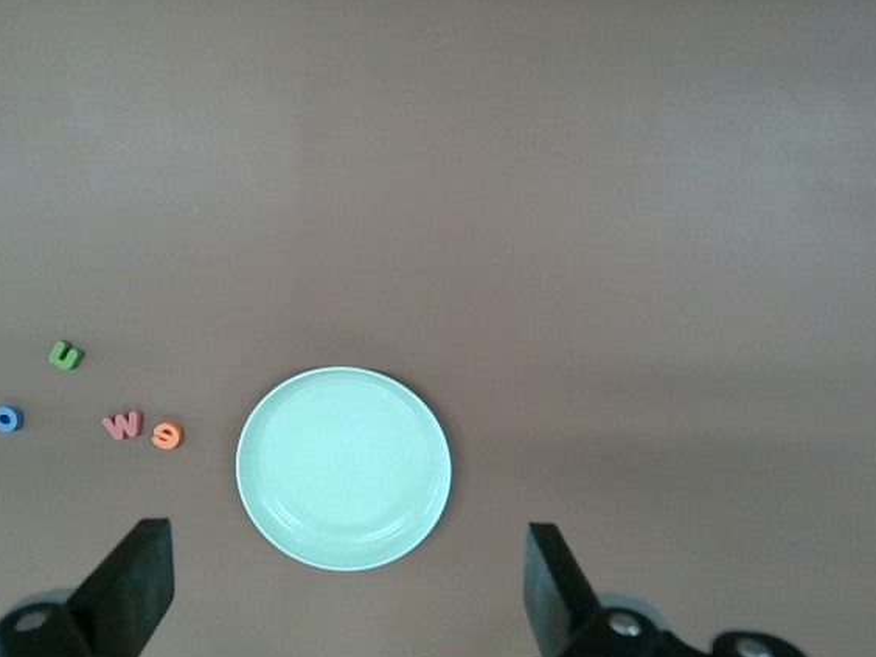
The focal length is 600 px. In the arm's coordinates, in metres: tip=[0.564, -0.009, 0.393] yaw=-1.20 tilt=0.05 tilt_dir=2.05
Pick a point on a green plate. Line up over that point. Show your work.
Green plate: pixel (344, 469)
Spot straight below the gripper: (400, 330)
Error right in the picture ≈ -0.055 m
Error up in the picture ≈ -0.133 m
Picture right, in the arm's axes = (cos(yaw), sin(yaw)) = (cos(-1.20), sin(-1.20)) = (0.362, -0.932)
Picture up, in the arm's axes = (-sin(yaw), cos(yaw)) = (0.932, 0.362)
Move = error right × picture right + error up × picture up = -0.055 × (0.362, -0.932) + (-0.133) × (0.932, 0.362) = (-0.144, 0.003) m
New position = tip + move = (0.564, -0.009) + (-0.144, 0.003) = (0.420, -0.006) m
Length of the move = √((-0.144)² + 0.003²) = 0.144 m
Lined up already (within 0.02 m)? 0.144 ≥ 0.02, so no
